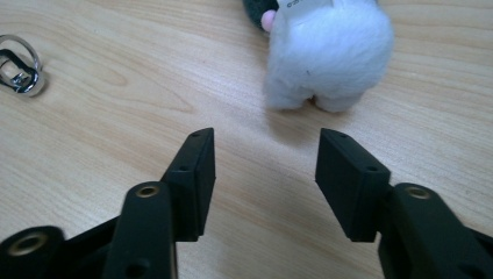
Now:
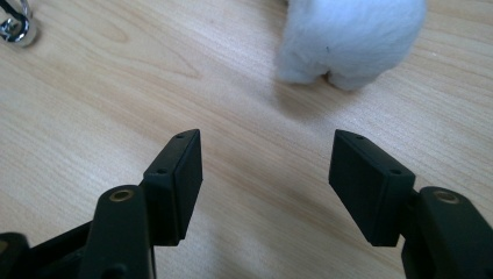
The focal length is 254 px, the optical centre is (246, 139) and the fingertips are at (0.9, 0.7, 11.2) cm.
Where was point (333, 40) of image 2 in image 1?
[311, 63]
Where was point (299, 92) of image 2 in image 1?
[289, 118]
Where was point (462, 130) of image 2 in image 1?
[453, 142]
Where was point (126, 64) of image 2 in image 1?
[125, 105]
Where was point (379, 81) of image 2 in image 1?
[365, 102]
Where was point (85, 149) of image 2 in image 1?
[84, 187]
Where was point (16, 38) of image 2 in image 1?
[26, 89]
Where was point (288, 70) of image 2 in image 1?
[276, 97]
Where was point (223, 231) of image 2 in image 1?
[224, 264]
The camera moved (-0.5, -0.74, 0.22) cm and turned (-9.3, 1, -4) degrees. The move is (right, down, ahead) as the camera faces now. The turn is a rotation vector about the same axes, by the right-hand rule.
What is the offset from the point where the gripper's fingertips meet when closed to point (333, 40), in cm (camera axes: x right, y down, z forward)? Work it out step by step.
Same point in image 1: (311, 63)
Lens distortion: small
With the camera's turn undone = (311, 63) rotated by (9.3, -1, 4) degrees = (317, 21)
Disparity in y = 21 - 40 = -19 px
Pixels from centre = 21 - 139 = -118 px
Depth = (focal length * move down - pixels from centre * move ahead) / disparity = (254 * (-0.74) - (-118) * 0.22) / (-19) = (-187.96 - (-25.96)) / (-19) = -162 / (-19) = 8.5 cm
Right of the camera = (x - centre x) * depth / focal length = (333 - 246) * 8.5 / 254 = 2.9 cm
Down from the camera = (y - centre y) * depth / focal length = (40 - 139) * 8.5 / 254 = -3.3 cm
From the fingertips = (right, down, depth) - fingertips = (2.9, -3.3, 8.5) - (0.9, 0.7, 11.2) = (2.0, -4.0, -2.7) cm
Is that point where the fingertips would close? no
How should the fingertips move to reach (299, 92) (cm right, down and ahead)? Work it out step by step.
Same point in image 1: (289, 118)
Lens distortion: small
With the camera's turn undone = (289, 118) rotated by (9.3, -1, 4) degrees = (288, 79)
Disparity in y = 79 - 92 = -13 px
Pixels from centre = 79 - 139 = -60 px
Depth = (focal length * move down - pixels from centre * move ahead) / disparity = (254 * (-0.74) - (-60) * 0.22) / (-13) = (-187.96 - (-13.2)) / (-13) = -174.76 / (-13) = 13.4 cm
Right of the camera = (x - centre x) * depth / focal length = (299 - 246) * 13.4 / 254 = 2.8 cm
Down from the camera = (y - centre y) * depth / focal length = (92 - 139) * 13.4 / 254 = -2.5 cm
From the fingertips = (right, down, depth) - fingertips = (2.8, -2.5, 13.4) - (0.9, 0.7, 11.2) = (1.9, -3.2, 2.2) cm
Is that point where the fingertips would close? no
